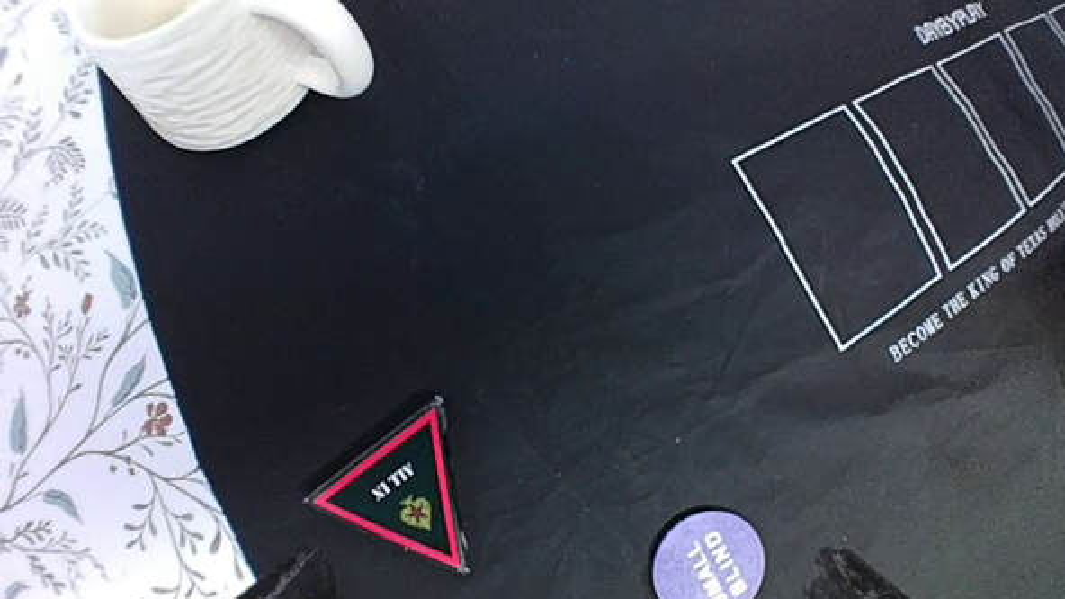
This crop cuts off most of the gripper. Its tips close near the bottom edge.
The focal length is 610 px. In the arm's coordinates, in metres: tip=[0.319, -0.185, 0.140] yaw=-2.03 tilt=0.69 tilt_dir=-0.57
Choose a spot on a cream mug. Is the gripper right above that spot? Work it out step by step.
Cream mug: at (202, 13)
Where the gripper would land: (539, 498)
Gap right in the picture ≈ -0.121 m
Gap up in the picture ≈ 0.155 m
Picture right, in the arm's axes = (cos(yaw), sin(yaw)) = (cos(-2.03), sin(-2.03)) = (-0.443, -0.896)
Picture up, in the arm's axes = (-sin(yaw), cos(yaw)) = (0.896, -0.443)
Move = gap right · picture right + gap up · picture up = -0.121 · (-0.443, -0.896) + 0.155 · (0.896, -0.443) = (0.192, 0.040) m
Target = tip + move = (0.319, -0.185) + (0.192, 0.040) = (0.511, -0.145) m
Length of the move = √(0.192² + 0.040²) = 0.196 m
Lined up (within 0.02 m)? 0.196 ≥ 0.02, so no
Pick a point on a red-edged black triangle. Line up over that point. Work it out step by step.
Red-edged black triangle: at (393, 493)
Where the gripper would land: (539, 498)
Gap right in the picture ≈ -0.055 m
Gap up in the picture ≈ 0.001 m
Picture right, in the arm's axes = (cos(yaw), sin(yaw)) = (cos(-2.03), sin(-2.03)) = (-0.443, -0.896)
Picture up, in the arm's axes = (-sin(yaw), cos(yaw)) = (0.896, -0.443)
Move = gap right · picture right + gap up · picture up = -0.055 · (-0.443, -0.896) + 0.001 · (0.896, -0.443) = (0.025, 0.049) m
Target = tip + move = (0.319, -0.185) + (0.025, 0.049) = (0.344, -0.136) m
Length of the move = √(0.025² + 0.049²) = 0.055 m
Lined up before the move (within 0.02 m)? 0.055 ≥ 0.02, so no
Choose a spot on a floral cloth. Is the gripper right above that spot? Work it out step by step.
Floral cloth: at (121, 556)
Where the gripper would land: (539, 498)
Gap right in the picture ≈ -0.186 m
Gap up in the picture ≈ -0.043 m
Picture right, in the arm's axes = (cos(yaw), sin(yaw)) = (cos(-2.03), sin(-2.03)) = (-0.443, -0.896)
Picture up, in the arm's axes = (-sin(yaw), cos(yaw)) = (0.896, -0.443)
Move = gap right · picture right + gap up · picture up = -0.186 · (-0.443, -0.896) + (-0.043) · (0.896, -0.443) = (0.044, 0.186) m
Target = tip + move = (0.319, -0.185) + (0.044, 0.186) = (0.363, 0.001) m
Length of the move = √(0.044² + 0.186²) = 0.191 m
Lined up (within 0.02 m)? 0.191 ≥ 0.02, so no
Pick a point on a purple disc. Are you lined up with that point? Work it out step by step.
Purple disc: at (709, 565)
Where the gripper would land: (539, 498)
Gap right in the picture ≈ 0.066 m
Gap up in the picture ≈ -0.030 m
Picture right, in the arm's axes = (cos(yaw), sin(yaw)) = (cos(-2.03), sin(-2.03)) = (-0.443, -0.896)
Picture up, in the arm's axes = (-sin(yaw), cos(yaw)) = (0.896, -0.443)
Move = gap right · picture right + gap up · picture up = 0.066 · (-0.443, -0.896) + (-0.030) · (0.896, -0.443) = (-0.056, -0.046) m
Target = tip + move = (0.319, -0.185) + (-0.056, -0.046) = (0.263, -0.231) m
Length of the move = √((-0.056)² + (-0.046)²) = 0.072 m
Lined up (within 0.02 m)? 0.072 ≥ 0.02, so no
